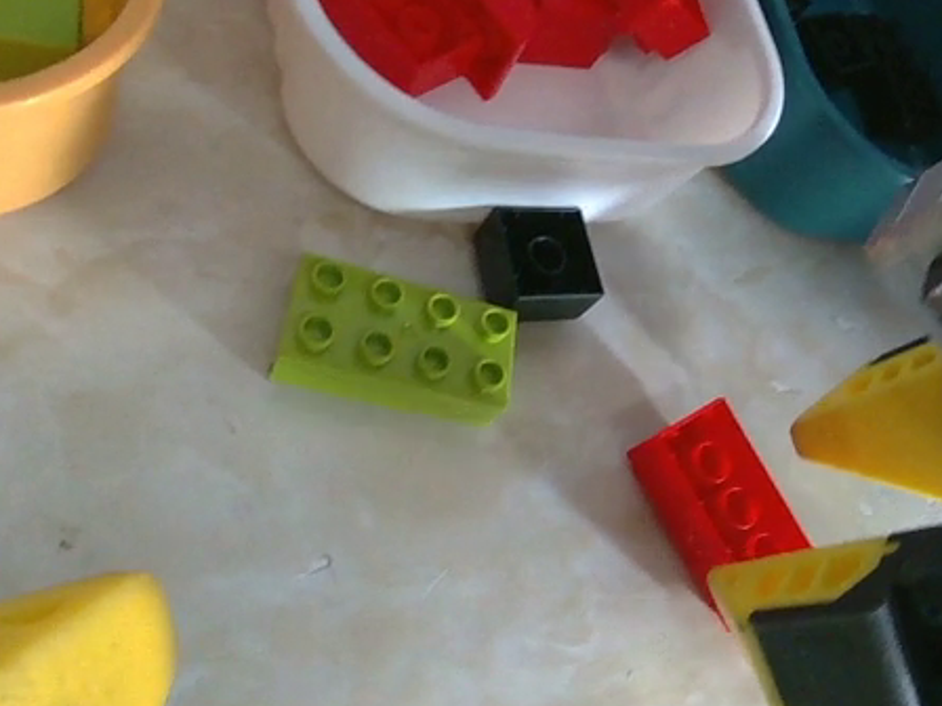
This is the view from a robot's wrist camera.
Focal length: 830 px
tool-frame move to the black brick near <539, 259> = Left 1.4 centimeters / down 2.4 centimeters / forward 17.0 centimeters
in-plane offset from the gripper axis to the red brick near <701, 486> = Right 3.6 centimeters / down 8.5 centimeters
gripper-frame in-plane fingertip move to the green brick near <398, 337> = Left 5.0 centimeters / down 3.1 centimeters
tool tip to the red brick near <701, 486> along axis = 13.6 centimeters
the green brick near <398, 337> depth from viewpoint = 22.6 centimeters
